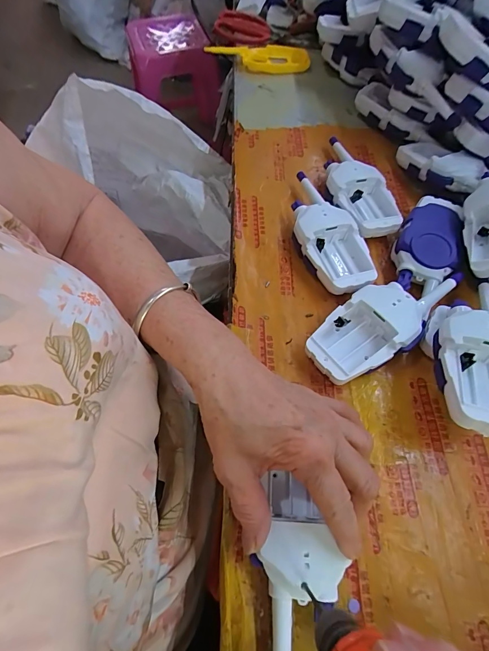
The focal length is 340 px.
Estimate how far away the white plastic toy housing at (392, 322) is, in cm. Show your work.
Opposite edges: (313, 361), (461, 274)
True span ≈ 16.1 cm
Span in pixels = sqrt((461 - 313)^2 + (361 - 274)^2) = 172 px
Depth = focal length * true span / span in pixels = 340 * 16.1 / 172 = 31.8 cm
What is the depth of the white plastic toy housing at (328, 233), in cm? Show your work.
Opposite edges: (297, 173), (354, 291)
True span ≈ 14.3 cm
Span in pixels = sqrt((354 - 297)^2 + (291 - 173)^2) = 131 px
Depth = focal length * true span / span in pixels = 340 * 14.3 / 131 = 37.1 cm
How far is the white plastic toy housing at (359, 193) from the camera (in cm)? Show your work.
Opposite edges: (329, 140), (402, 222)
True span ≈ 13.2 cm
Span in pixels = sqrt((402 - 329)^2 + (222 - 140)^2) = 110 px
Depth = focal length * true span / span in pixels = 340 * 13.2 / 110 = 40.8 cm
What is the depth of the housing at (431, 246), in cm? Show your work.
Opposite edges: (424, 196), (424, 296)
True span ≈ 10.5 cm
Span in pixels = 296 - 196 = 100 px
Depth = focal length * true span / span in pixels = 340 * 10.5 / 100 = 35.7 cm
